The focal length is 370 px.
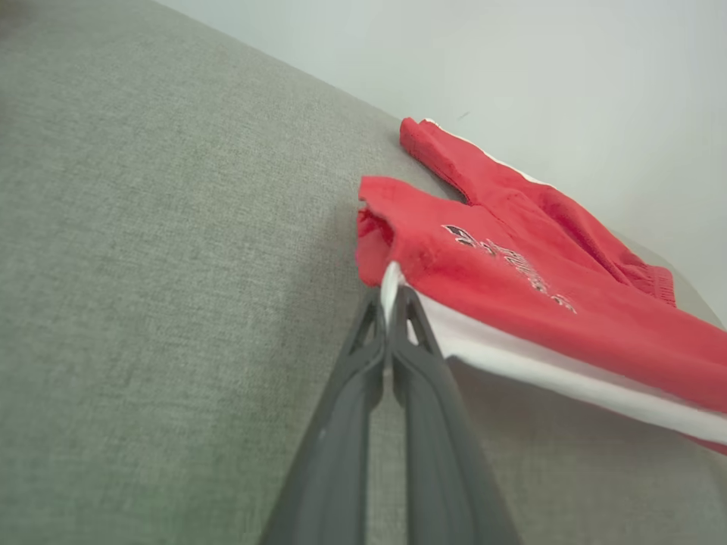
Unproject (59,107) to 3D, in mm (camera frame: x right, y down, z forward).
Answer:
(-139, -76, 168)

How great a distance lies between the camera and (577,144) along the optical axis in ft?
1.973

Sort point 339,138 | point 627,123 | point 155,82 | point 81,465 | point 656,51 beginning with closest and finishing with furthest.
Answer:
1. point 81,465
2. point 155,82
3. point 339,138
4. point 656,51
5. point 627,123

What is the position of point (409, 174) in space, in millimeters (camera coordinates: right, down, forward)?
(34, -74, 277)

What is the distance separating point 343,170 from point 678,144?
0.703m

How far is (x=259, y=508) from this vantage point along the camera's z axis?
4.56 inches

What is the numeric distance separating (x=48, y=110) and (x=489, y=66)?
1.693ft

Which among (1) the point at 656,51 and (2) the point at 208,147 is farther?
(1) the point at 656,51

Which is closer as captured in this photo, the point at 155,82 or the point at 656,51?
the point at 155,82

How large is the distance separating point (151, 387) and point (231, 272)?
5.1 cm

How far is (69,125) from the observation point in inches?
6.47

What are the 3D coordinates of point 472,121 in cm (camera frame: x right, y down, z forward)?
(16.8, -23.5, 56.1)

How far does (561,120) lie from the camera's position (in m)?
0.568

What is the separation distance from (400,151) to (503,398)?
206 millimetres

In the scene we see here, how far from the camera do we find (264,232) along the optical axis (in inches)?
6.86

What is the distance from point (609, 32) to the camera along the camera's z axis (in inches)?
18.89

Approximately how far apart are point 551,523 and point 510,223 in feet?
0.601

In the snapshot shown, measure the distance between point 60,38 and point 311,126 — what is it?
148mm

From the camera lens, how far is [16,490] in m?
0.096

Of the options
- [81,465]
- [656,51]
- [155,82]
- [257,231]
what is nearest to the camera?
[81,465]

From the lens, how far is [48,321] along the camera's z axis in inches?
4.65

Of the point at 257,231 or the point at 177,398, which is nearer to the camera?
the point at 177,398

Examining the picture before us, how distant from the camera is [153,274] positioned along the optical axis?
140 mm
